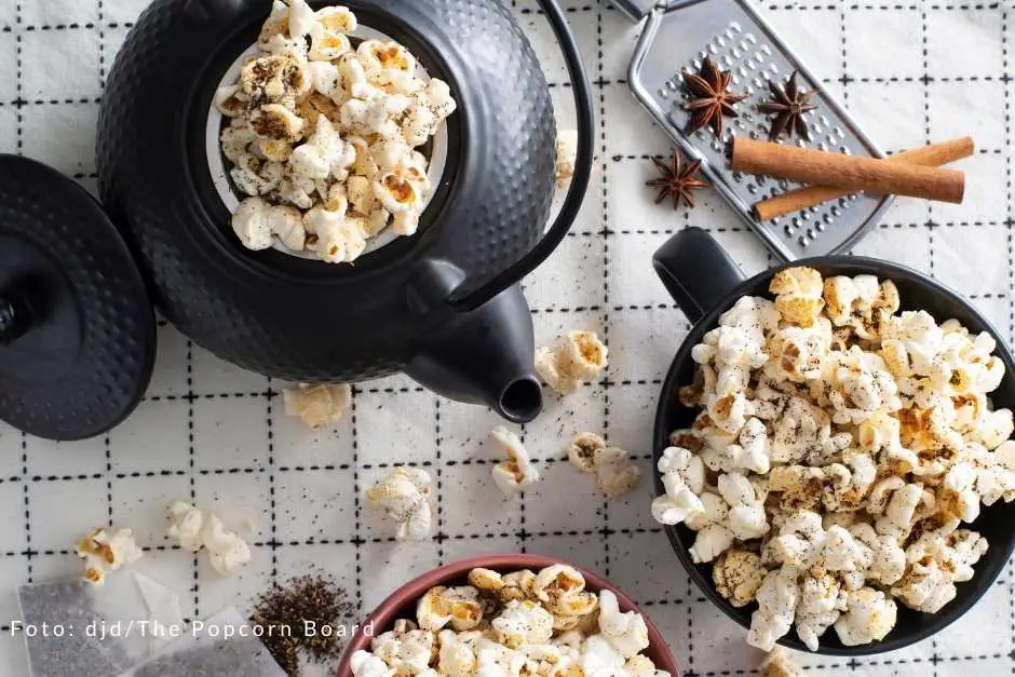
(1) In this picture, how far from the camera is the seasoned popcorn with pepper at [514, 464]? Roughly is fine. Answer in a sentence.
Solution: Seen from the camera, the seasoned popcorn with pepper at [514, 464] lies at a depth of 57 cm.
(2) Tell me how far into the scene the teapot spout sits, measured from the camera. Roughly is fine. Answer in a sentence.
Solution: Seen from the camera, the teapot spout lies at a depth of 48 cm.
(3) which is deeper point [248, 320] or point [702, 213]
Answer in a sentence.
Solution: Comparing point [248, 320] with point [702, 213], the object at greater depth is point [702, 213].
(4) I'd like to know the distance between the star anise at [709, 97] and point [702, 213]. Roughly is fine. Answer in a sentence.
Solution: The straight-line distance between the star anise at [709, 97] and point [702, 213] is 4 cm.
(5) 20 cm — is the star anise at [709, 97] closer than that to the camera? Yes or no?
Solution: No.
